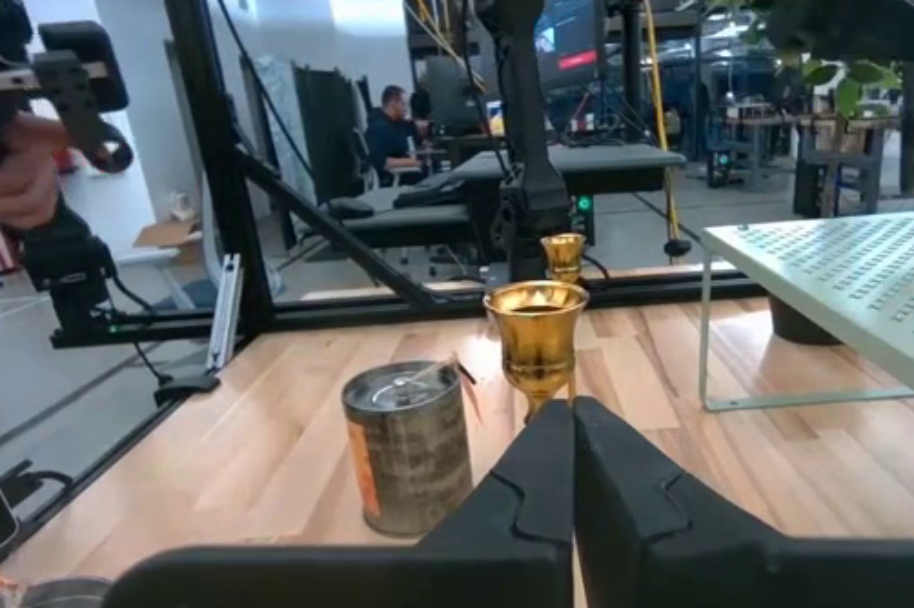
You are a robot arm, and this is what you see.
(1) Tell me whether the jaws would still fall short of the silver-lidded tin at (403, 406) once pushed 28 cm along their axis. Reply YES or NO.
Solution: NO
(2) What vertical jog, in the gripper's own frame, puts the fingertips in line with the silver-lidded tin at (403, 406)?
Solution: down: 11.1 cm
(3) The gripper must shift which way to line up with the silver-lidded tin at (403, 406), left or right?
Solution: left
